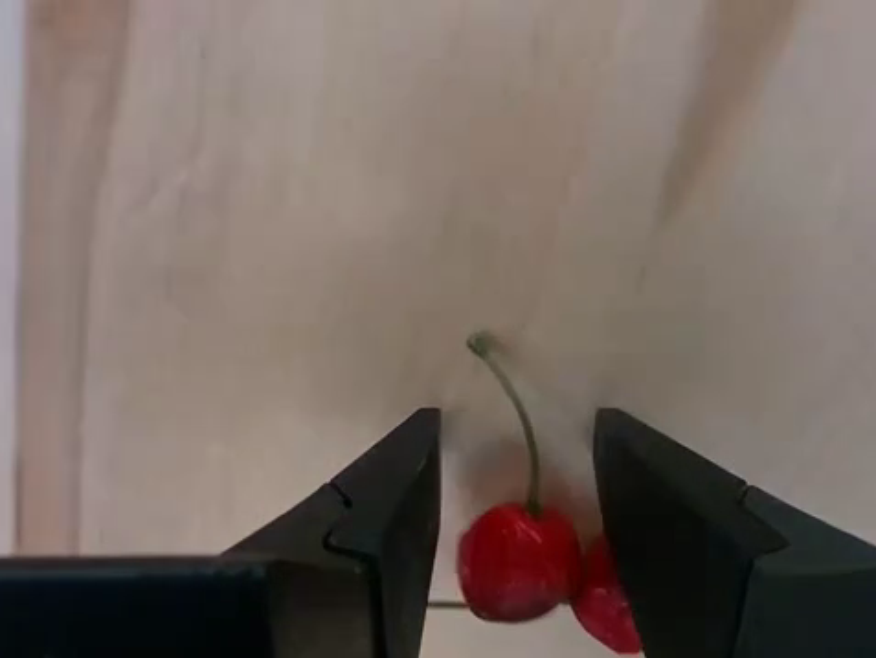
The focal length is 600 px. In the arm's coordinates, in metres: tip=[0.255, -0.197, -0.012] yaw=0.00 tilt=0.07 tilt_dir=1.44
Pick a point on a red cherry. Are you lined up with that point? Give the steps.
Red cherry: at (516, 544)
Where the gripper would land: (527, 430)
Error right in the image ~ -0.002 m
Error up in the image ~ -0.015 m
Image right, in the arm's axes = (cos(yaw), sin(yaw)) = (cos(0.00), sin(0.00)) = (1.000, 0.000)
Image up, in the arm's axes = (-sin(yaw), cos(yaw)) = (0.000, 1.000)
Move = error right * image right + error up * image up = -0.002 * (1.000, 0.000) + (-0.015) * (0.000, 1.000) = (-0.002, -0.015) m
Target = tip + move = (0.255, -0.197) + (-0.002, -0.015) = (0.253, -0.212) m
Length of the move = sqrt((-0.002)**2 + (-0.015)**2) = 0.015 m
Lined up (within 0.02 m)? 0.015 < 0.02, so yes
